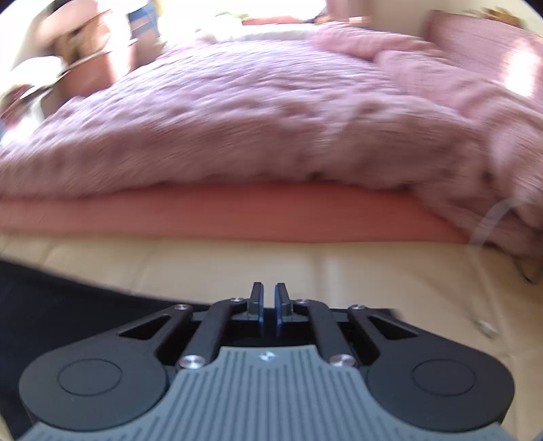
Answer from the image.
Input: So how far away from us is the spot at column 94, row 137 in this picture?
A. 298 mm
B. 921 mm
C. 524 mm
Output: A. 298 mm
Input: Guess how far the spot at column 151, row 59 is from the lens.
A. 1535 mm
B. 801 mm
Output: A. 1535 mm
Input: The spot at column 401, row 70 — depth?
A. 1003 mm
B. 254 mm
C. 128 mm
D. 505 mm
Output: D. 505 mm
